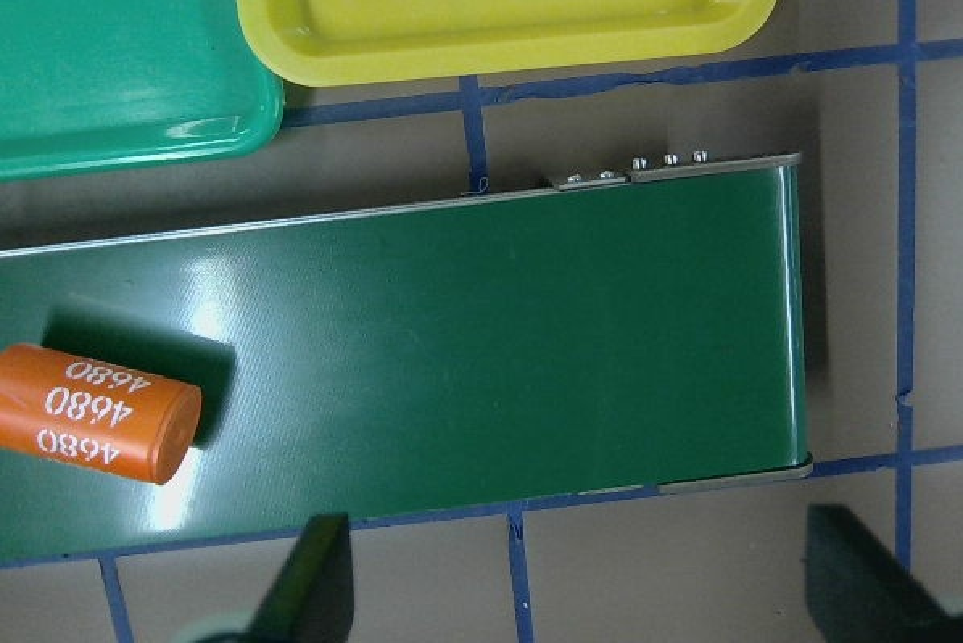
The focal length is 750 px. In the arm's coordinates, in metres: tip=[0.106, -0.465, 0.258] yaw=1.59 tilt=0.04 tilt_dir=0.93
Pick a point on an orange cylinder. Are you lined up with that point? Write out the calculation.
Orange cylinder: pixel (76, 410)
Spot straight below the gripper: (531, 322)
Gap right in the picture ≈ -0.207 m
Gap up in the picture ≈ -0.030 m
Picture right, in the arm's axes = (cos(yaw), sin(yaw)) = (cos(1.59), sin(1.59)) = (-0.019, 1.000)
Picture up, in the arm's axes = (-sin(yaw), cos(yaw)) = (-1.000, -0.019)
Move = gap right * picture right + gap up * picture up = -0.207 * (-0.019, 1.000) + (-0.030) * (-1.000, -0.019) = (0.034, -0.206) m
New position = tip + move = (0.106, -0.465) + (0.034, -0.206) = (0.140, -0.671) m
Length of the move = sqrt(0.034^2 + (-0.206)^2) = 0.209 m
Lined up (within 0.02 m)? 0.209 >= 0.02, so no
